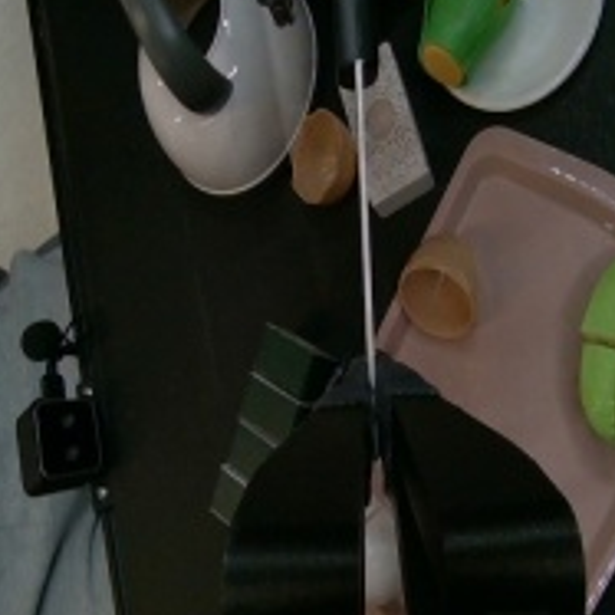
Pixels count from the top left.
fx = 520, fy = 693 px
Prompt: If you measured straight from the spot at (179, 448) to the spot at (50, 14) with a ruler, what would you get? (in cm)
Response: About 33.3 cm

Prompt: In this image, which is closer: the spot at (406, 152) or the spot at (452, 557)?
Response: The spot at (452, 557)

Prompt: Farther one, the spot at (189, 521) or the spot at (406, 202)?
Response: The spot at (189, 521)

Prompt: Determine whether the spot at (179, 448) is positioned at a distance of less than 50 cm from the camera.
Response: Yes

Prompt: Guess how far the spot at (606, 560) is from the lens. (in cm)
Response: About 22.2 cm

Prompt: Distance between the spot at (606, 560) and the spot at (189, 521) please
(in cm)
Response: About 24.8 cm

